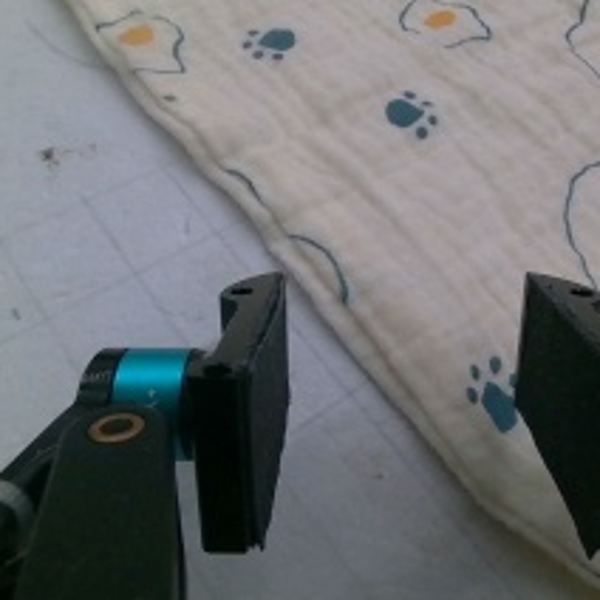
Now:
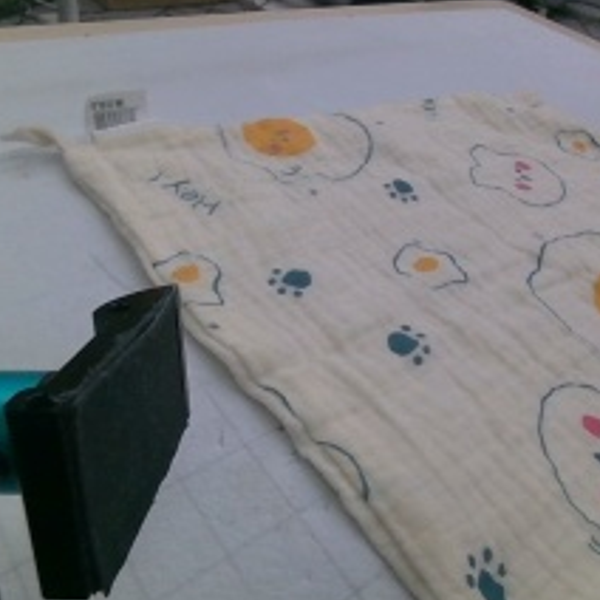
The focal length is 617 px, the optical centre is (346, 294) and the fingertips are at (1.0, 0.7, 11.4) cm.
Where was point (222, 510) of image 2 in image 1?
[187, 306]
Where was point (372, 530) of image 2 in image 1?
[351, 339]
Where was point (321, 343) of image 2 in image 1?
[303, 116]
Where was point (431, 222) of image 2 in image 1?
out of view
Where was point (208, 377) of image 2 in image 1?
[167, 159]
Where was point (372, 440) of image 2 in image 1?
[357, 231]
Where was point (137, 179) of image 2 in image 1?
out of view
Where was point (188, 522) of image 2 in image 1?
[145, 319]
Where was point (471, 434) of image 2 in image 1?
[481, 222]
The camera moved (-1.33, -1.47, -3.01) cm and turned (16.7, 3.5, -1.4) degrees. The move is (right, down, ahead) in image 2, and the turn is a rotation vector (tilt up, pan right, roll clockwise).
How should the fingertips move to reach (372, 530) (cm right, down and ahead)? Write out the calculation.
In image 1: (351, 339)
Lens distortion: small
Corrected for the turn = (351, 339) rotated by (-16.7, -3.5, 1.4) degrees = (309, 529)
Disparity in x = 309 - 372 = -63 px
Pixels from centre = 309 - 346 = -37 px
Depth = (focal length · move right - pixels from centre · move ahead) / disparity = (617 · (-1.33) - (-37) · (-3.01)) / (-63) = (-820.61 - 111.37) / (-63) = -931.98 / (-63) = 14.8 cm
Right of the camera = (x - centre x) · depth / focal length = (372 - 346) · 14.8 / 617 = 0.6 cm
Down from the camera = (y - centre y) · depth / focal length = (530 - 294) · 14.8 / 617 = 5.7 cm
From the fingertips = (right, down, depth) - fingertips = (0.6, 5.7, 14.8) - (1.0, 0.7, 11.4) = (-0.4, 5.0, 3.4) cm
Is that point where the fingertips would close? no
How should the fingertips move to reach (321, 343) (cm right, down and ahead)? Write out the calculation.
In image 1: (303, 116)
Lens distortion: small
Corrected for the turn = (303, 116) rotated by (-16.7, -3.5, 1.4) degrees = (269, 299)
Disparity in x = 269 - 321 = -52 px
Pixels from centre = 269 - 346 = -77 px
Depth = (focal length · move right - pixels from centre · move ahead) / disparity = (617 · (-1.33) - (-77) · (-3.01)) / (-52) = (-820.61 - 231.77) / (-52) = -1052.38 / (-52) = 20.2 cm
Right of the camera = (x - centre x) · depth / focal length = (321 - 346) · 20.2 / 617 = -0.8 cm
Down from the camera = (y - centre y) · depth / focal length = (343 - 294) · 20.2 / 617 = 1.6 cm
From the fingertips = (right, down, depth) - fingertips = (-0.8, 1.6, 20.2) - (1.0, 0.7, 11.4) = (-1.8, 0.9, 8.8) cm
Is that point where the fingertips would close? no
